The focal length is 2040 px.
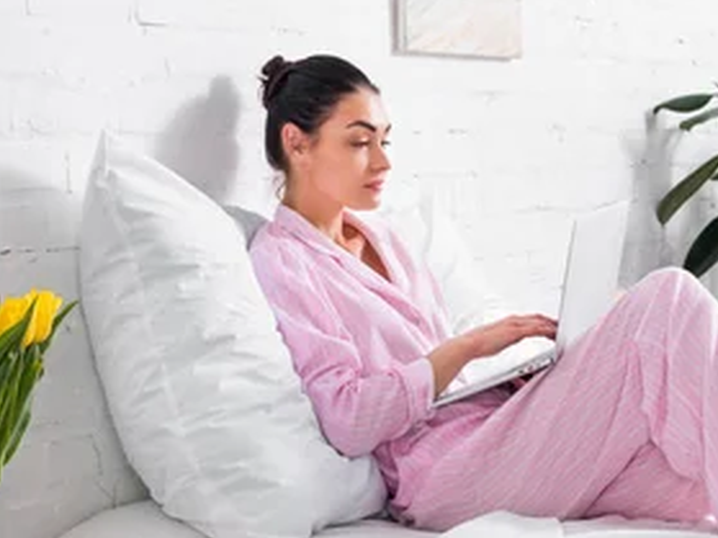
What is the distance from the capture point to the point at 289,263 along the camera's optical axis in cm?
303

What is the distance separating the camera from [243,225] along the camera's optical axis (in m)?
3.14

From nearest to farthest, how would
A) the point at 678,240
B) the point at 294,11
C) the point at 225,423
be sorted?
1. the point at 225,423
2. the point at 294,11
3. the point at 678,240

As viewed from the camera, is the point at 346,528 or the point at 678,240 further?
the point at 678,240

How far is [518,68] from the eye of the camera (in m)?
4.10

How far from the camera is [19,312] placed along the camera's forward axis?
8.08 ft

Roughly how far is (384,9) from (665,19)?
129cm

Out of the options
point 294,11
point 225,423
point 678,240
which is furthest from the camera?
point 678,240

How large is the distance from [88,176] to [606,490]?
86cm

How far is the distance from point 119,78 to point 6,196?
0.29 metres

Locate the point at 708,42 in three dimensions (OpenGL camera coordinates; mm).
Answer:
(850, 550, -4947)

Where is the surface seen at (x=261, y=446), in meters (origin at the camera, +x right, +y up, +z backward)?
(-0.13, -0.24, -2.76)

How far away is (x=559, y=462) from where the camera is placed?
9.32ft

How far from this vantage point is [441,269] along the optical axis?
3.47m

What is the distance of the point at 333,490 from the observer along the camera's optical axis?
9.28 feet

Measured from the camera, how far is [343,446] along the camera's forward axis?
289cm

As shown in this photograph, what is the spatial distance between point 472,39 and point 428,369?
114 centimetres

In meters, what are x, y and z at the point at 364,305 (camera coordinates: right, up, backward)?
(0.01, -0.05, -3.06)

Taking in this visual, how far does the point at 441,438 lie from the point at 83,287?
0.56 meters

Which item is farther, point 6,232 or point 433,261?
point 433,261

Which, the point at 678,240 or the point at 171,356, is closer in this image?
the point at 171,356

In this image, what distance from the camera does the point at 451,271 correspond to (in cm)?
348

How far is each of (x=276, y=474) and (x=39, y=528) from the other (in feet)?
1.17
